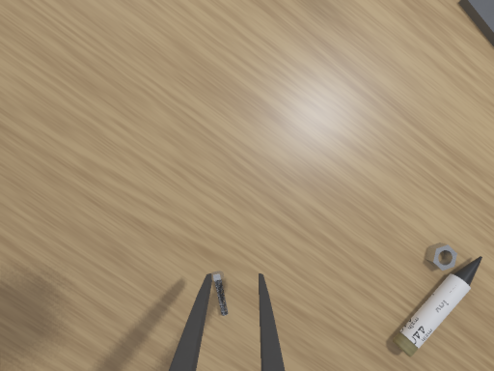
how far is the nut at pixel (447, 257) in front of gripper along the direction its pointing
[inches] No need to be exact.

2 in.

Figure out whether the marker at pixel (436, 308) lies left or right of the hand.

Right.

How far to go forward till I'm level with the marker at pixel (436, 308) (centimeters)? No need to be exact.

3 cm.

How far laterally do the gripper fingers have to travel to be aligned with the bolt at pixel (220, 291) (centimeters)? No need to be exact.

Left by 1 cm.

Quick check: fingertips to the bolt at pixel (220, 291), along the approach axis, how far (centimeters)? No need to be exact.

3 cm.

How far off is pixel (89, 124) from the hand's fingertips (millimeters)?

134 mm.

